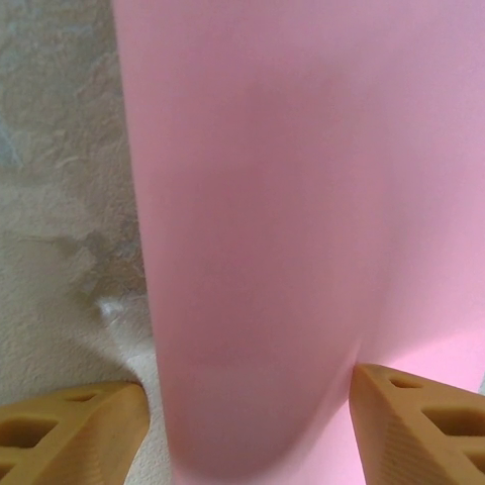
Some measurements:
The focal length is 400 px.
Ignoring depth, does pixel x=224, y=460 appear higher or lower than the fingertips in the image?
In the image, pixel x=224, y=460 appears lower than the fingertips.
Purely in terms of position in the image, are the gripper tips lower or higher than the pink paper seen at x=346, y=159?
The gripper tips are lower in the image.
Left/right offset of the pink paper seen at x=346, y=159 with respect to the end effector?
Best guess: 2.0 cm right.
